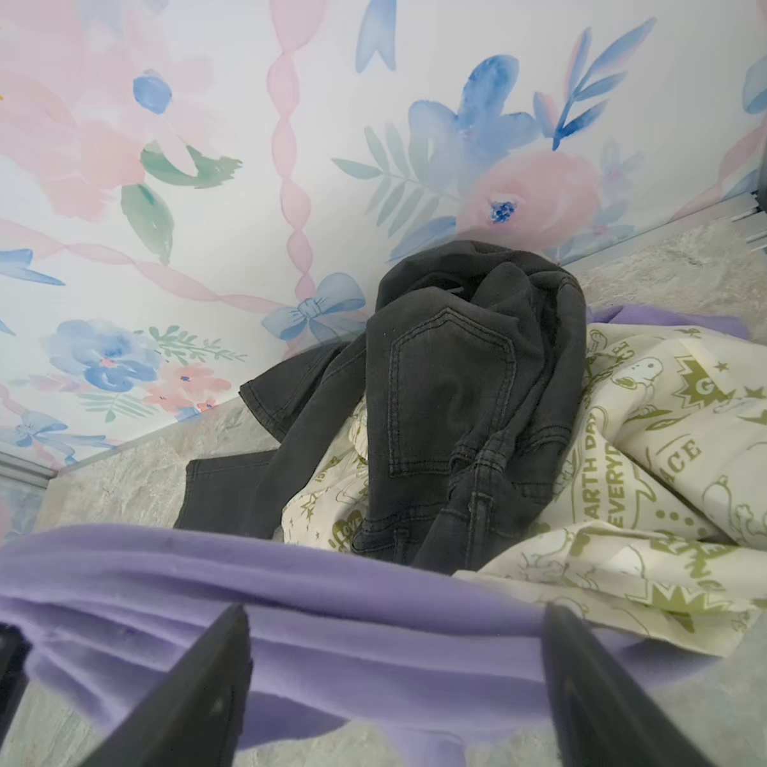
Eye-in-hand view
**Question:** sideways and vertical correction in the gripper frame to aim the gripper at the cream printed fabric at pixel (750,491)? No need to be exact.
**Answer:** Right: 17 cm / down: 5 cm.

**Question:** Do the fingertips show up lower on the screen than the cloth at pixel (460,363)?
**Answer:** Yes.

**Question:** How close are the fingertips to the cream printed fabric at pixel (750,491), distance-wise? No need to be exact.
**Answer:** Approximately 20 cm.

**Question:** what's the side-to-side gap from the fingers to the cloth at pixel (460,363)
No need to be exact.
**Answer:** Right: 5 cm.

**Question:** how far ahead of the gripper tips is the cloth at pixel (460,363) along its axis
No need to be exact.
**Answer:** Approximately 26 cm.

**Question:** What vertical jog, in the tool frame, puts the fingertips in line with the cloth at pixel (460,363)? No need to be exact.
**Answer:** Down: 6 cm.

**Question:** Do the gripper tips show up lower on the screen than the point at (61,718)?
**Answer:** No.

